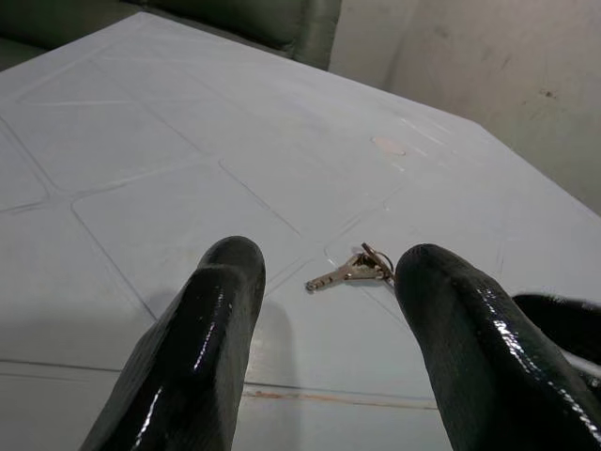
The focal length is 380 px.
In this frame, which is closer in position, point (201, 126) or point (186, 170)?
point (186, 170)

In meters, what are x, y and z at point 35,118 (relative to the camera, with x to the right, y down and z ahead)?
(-0.193, -0.073, 0.266)

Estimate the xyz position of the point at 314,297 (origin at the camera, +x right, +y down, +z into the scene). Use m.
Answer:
(0.003, 0.041, 0.209)

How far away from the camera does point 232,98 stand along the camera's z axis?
1.480 feet

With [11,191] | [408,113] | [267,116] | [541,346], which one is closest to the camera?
[541,346]

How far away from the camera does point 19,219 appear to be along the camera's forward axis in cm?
18.4

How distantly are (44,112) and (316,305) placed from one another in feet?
0.810

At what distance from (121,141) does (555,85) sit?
3.527 ft

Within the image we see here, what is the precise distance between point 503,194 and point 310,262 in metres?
0.372

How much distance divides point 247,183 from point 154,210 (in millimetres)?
82

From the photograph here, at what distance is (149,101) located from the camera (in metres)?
0.358

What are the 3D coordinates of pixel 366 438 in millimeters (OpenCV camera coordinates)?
(23, 86, 151)

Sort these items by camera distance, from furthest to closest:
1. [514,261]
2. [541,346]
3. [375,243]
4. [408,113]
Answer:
[408,113] → [514,261] → [375,243] → [541,346]

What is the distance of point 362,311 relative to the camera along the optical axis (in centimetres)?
21.3

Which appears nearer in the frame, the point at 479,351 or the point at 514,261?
the point at 479,351

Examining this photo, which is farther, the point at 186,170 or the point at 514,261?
the point at 514,261

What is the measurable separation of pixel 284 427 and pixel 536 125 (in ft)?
3.607

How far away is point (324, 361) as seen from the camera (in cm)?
17.6

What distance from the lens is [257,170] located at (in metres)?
0.313

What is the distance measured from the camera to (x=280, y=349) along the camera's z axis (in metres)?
0.173

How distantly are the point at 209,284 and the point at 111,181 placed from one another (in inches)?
7.65

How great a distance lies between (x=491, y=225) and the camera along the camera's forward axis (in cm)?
38.8

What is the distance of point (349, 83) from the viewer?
30.95 inches
